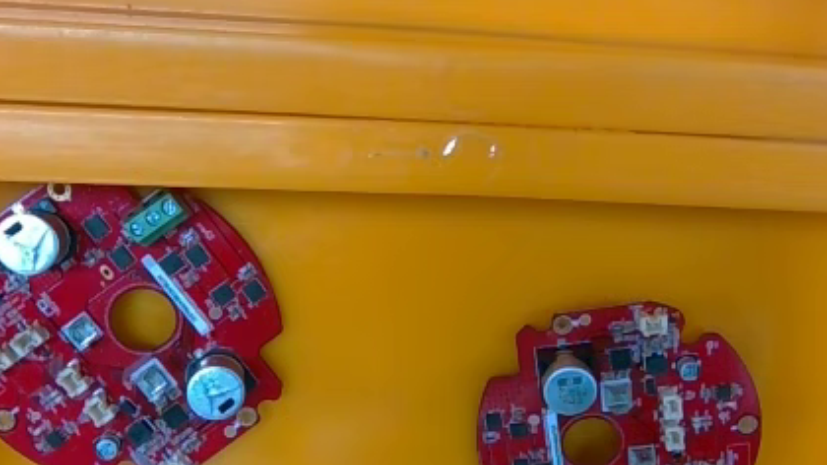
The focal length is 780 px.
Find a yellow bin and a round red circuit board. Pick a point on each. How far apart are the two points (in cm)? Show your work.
Yellow bin: pixel (438, 48), depth ~ 15.6 cm
Round red circuit board: pixel (678, 428), depth ~ 24.4 cm
Gap in the image plane ~ 11.6 cm
Depth gap = 24.4 - 15.6 = 8.8 cm
Total distance = sqrt(gap in the image plane**2 + depth gap**2) = sqrt(11.6**2 + 8.8**2) = 14.6 cm
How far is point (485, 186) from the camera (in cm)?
16.5
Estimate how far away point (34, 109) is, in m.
0.153
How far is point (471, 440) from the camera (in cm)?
25.7
